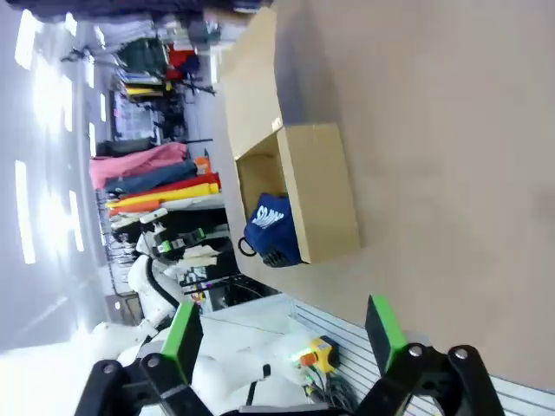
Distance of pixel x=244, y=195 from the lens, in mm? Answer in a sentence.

Looking through the camera, pixel x=244, y=195 is about 604 millimeters away.

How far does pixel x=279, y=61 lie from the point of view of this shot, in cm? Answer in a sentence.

Pixel x=279, y=61 lies at roughly 53.8 centimeters from the camera.

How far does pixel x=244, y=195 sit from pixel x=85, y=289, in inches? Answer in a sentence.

Taking depth into account, pixel x=85, y=289 and pixel x=244, y=195 are 192.5 inches apart.

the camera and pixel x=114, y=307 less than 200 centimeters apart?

no

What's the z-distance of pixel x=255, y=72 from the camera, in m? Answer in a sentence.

The distance between the lens and pixel x=255, y=72 is 0.453 meters.

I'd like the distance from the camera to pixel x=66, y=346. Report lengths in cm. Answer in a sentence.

From the viewpoint of this photo, pixel x=66, y=346 is 172.2 centimeters away.

